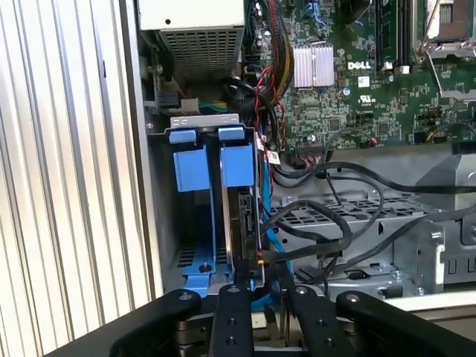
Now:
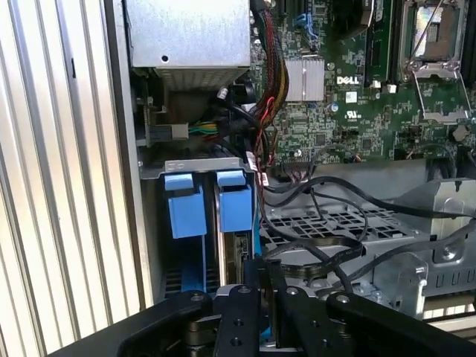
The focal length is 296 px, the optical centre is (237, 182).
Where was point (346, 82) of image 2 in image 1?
[357, 67]
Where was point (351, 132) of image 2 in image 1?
[366, 116]
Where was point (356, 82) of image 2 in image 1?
[368, 66]
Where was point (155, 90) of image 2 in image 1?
[166, 63]
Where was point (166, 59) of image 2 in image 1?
[169, 22]
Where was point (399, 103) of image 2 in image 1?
[416, 86]
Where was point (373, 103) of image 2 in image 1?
[387, 86]
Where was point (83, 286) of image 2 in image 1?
[108, 271]
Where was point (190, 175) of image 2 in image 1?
[193, 131]
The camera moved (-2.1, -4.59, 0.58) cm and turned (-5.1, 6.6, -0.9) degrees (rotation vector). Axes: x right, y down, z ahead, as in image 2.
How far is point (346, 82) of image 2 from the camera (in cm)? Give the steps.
In image 1: (357, 67)
Lens distortion: small
Corrected for the turn = (357, 67) rotated by (5.1, -6.6, 0.9) degrees = (325, 43)
Disparity in y = 43 - 82 = -39 px
Pixels from centre = 43 - 182 = -139 px
Depth = (focal length × move down - pixels from centre × move ahead) / disparity = (296 × (-4.59) - (-139) × 0.58) / (-39) = (-1358.64 - (-80.62)) / (-39) = -1278.02 / (-39) = 32.8 cm
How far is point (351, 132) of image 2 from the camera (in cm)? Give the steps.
In image 1: (366, 116)
Lens distortion: small
Corrected for the turn = (366, 116) rotated by (5.1, -6.6, 0.9) degrees = (331, 93)
Disparity in y = 93 - 132 = -39 px
Pixels from centre = 93 - 182 = -89 px
Depth = (focal length × move down - pixels from centre × move ahead) / disparity = (296 × (-4.59) - (-89) × 0.58) / (-39) = (-1358.64 - (-51.62)) / (-39) = -1307.02 / (-39) = 33.5 cm
